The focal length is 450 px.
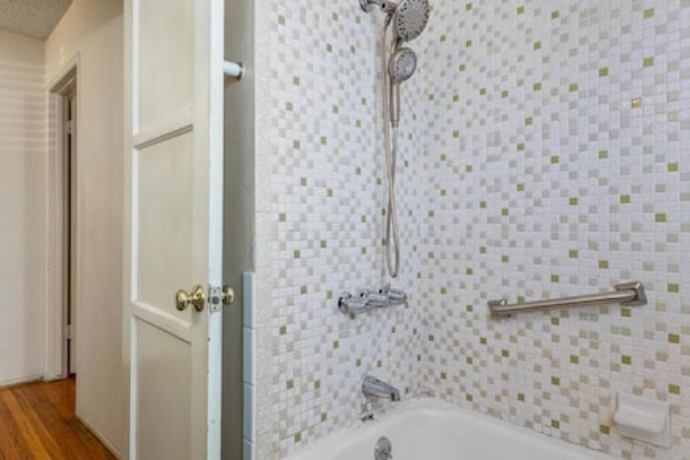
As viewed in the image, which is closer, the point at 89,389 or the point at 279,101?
the point at 279,101

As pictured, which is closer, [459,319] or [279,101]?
[279,101]

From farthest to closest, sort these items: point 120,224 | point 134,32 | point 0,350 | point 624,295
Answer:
point 0,350
point 120,224
point 134,32
point 624,295

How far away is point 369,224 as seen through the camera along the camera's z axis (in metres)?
1.54

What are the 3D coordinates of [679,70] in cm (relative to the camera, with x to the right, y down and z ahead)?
(87, -41, 118)

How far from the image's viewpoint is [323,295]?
139 centimetres

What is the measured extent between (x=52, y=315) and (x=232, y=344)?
251 centimetres

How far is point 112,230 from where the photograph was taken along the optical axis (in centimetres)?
216

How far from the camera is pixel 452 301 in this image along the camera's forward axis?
1.65 m

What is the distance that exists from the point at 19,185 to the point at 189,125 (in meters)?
2.67

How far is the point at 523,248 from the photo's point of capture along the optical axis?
1.46 metres

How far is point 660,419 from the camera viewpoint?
1.19 metres

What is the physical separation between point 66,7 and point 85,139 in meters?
0.98

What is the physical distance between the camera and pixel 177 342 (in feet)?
4.09

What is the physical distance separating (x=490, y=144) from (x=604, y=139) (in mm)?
347

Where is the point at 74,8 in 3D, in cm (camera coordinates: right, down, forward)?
(-163, -134, 266)

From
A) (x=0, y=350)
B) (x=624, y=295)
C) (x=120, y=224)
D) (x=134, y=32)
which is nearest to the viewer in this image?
(x=624, y=295)

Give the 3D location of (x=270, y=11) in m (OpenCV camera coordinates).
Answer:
(-0.21, -0.62, 1.26)

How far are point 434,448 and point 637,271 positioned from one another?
87 cm

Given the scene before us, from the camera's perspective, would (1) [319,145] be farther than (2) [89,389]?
No

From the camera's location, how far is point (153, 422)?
139 centimetres

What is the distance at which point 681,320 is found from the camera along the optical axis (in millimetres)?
1180

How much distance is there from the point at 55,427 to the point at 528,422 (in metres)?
2.43
